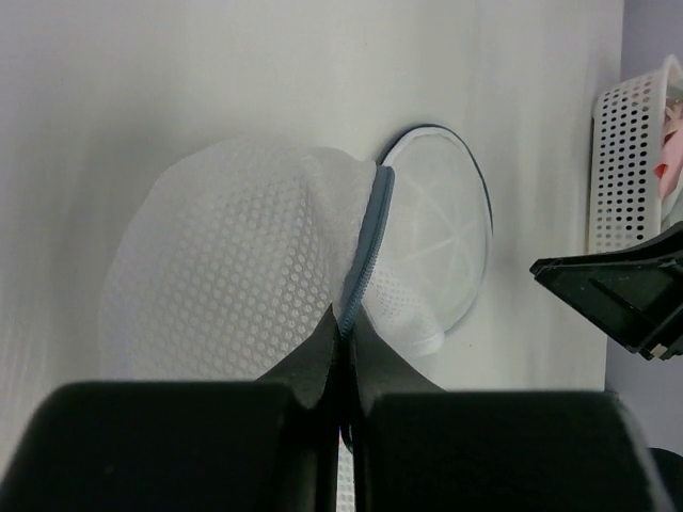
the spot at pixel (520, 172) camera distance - 42.6 centimeters
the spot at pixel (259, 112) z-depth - 21.7 centimeters
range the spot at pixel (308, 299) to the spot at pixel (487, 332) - 27.9 centimeters
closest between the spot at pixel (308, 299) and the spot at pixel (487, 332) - The spot at pixel (308, 299)
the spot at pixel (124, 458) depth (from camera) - 3.2 centimeters
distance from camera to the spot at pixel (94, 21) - 16.4 centimeters
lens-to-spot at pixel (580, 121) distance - 54.2 centimeters
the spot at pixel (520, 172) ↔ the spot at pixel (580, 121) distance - 19.5 centimeters
